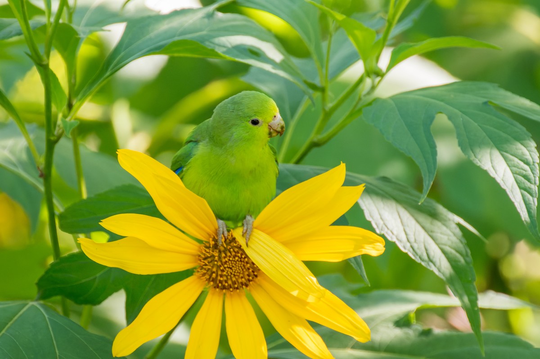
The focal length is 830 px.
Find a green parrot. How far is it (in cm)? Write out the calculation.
Pixel: (233, 159)
Endpoints: (218, 242), (247, 91)
Size in pixels = √((247 - 218)² + (242 - 91)²) = 154 px
True size ≈ 7.9 cm
Depth = focal length · true size / size in pixels = 830 · 7.9 / 154 = 42.6 cm
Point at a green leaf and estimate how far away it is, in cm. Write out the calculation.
Pixel: (202, 33)
Endpoints: (113, 49), (278, 43)
Size in pixels = √((278 - 113)² + (49 - 43)²) = 165 px
True size ≈ 8.7 cm
Depth = focal length · true size / size in pixels = 830 · 8.7 / 165 = 43.8 cm
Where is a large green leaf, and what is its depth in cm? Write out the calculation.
Pixel: (412, 231)
Endpoints: (282, 164), (477, 292)
Size in pixels = √((477 - 282)² + (292 - 164)²) = 233 px
True size ≈ 11.4 cm
Depth = focal length · true size / size in pixels = 830 · 11.4 / 233 = 40.6 cm
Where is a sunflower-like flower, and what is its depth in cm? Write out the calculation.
Pixel: (236, 264)
Endpoints: (83, 249), (379, 253)
Size in pixels = √((379 - 83)² + (253 - 249)²) = 296 px
True size ≈ 13.9 cm
Depth = focal length · true size / size in pixels = 830 · 13.9 / 296 = 39.0 cm
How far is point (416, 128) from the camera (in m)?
0.412
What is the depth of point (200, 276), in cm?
40.8
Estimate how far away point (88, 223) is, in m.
0.408
